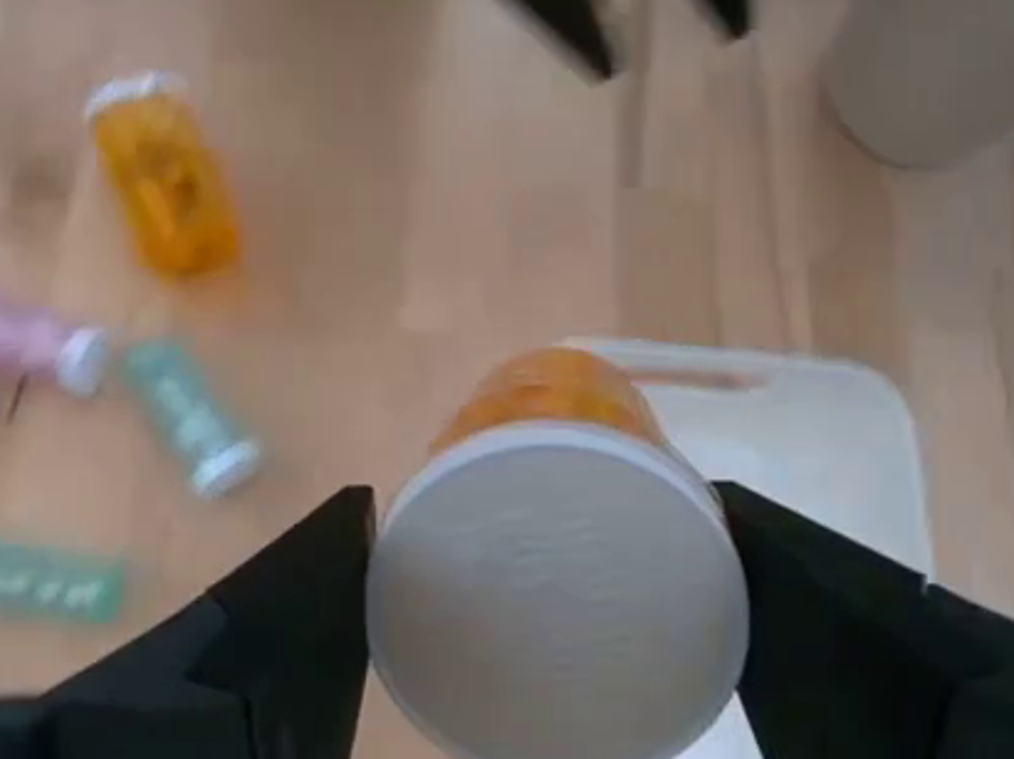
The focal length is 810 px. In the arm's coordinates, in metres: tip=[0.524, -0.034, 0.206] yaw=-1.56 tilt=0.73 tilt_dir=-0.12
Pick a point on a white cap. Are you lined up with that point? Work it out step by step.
White cap: pixel (560, 599)
Spot straight below the gripper: (547, 531)
Error right in the image ≈ -0.003 m
Error up in the image ≈ -0.011 m
Image right, in the arm's axes = (cos(yaw), sin(yaw)) = (cos(-1.56), sin(-1.56)) = (0.011, -1.000)
Image up, in the arm's axes = (-sin(yaw), cos(yaw)) = (1.000, 0.011)
Move = error right · image right + error up · image up = -0.003 · (0.011, -1.000) + (-0.011) · (1.000, 0.011) = (-0.011, 0.003) m
Goal = tip + move = (0.524, -0.034) + (-0.011, 0.003) = (0.513, -0.031) m
Distance to move = √((-0.011)² + 0.003²) = 0.011 m
Lined up (within 0.02 m)? 0.011 < 0.02, so yes
